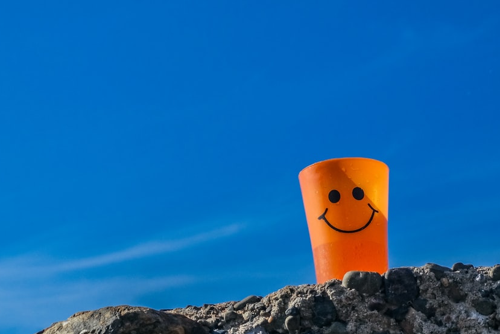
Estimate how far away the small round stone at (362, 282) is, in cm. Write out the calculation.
Opposite edges: (341, 281), (382, 284)
Physical size ≈ 19.4 cm
Size in pixels = sqrt((382 - 341)^2 + (284 - 281)^2) = 41 px
Focal length ≈ 660 px
Depth = focal length * physical size / size in pixels = 660 * 19.4 / 41 = 312.3 cm
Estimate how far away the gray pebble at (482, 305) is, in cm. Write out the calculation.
Opposite edges: (472, 306), (495, 306)
Physical size ≈ 10.3 cm
Size in pixels = 495 - 472 = 23 px
Depth = focal length * physical size / size in pixels = 660 * 10.3 / 23 = 295.6 cm
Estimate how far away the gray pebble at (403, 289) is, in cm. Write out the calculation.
Opposite edges: (401, 267), (401, 305)
Physical size ≈ 18.0 cm
Size in pixels = 305 - 267 = 38 px
Depth = focal length * physical size / size in pixels = 660 * 18.0 / 38 = 312.6 cm
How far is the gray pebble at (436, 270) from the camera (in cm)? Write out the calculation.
Opposite edges: (424, 266), (451, 271)
Physical size ≈ 13.2 cm
Size in pixels = sqrt((451 - 424)^2 + (271 - 266)^2) = 27 px
Depth = focal length * physical size / size in pixels = 660 * 13.2 / 27 = 322.7 cm
